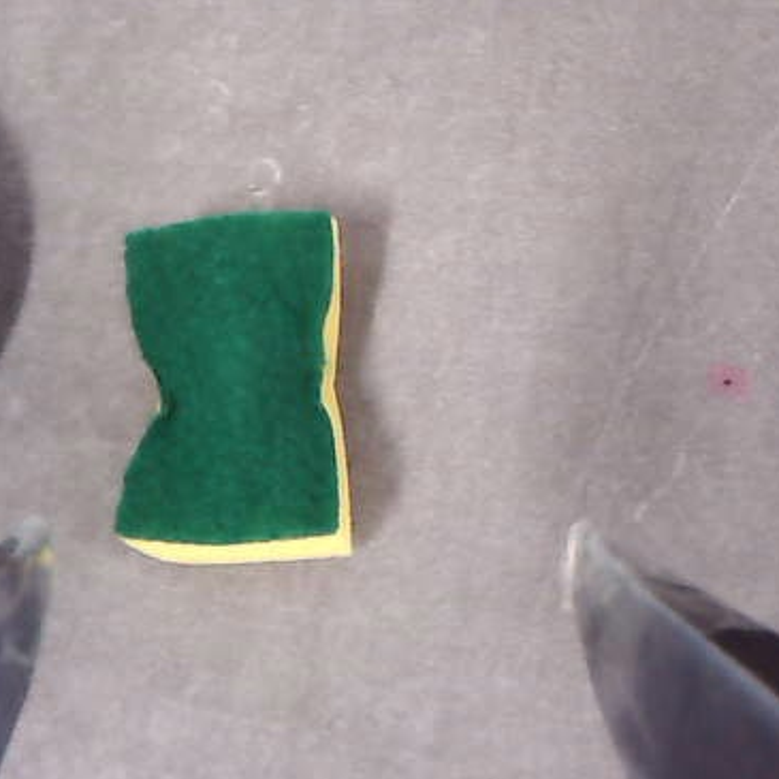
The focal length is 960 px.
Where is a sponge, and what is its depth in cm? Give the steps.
Location: (237, 477)
Opposite edges: (222, 215), (236, 561)
Apparent span = sqrt((236 - 222)^2 + (561 - 215)^2) = 346 px
True span ≈ 10.1 cm
Depth = focal length * true span / apparent span = 960 * 10.1 / 346 = 28.0 cm
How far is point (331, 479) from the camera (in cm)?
26.1
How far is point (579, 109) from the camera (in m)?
0.305
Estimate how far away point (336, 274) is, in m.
0.286
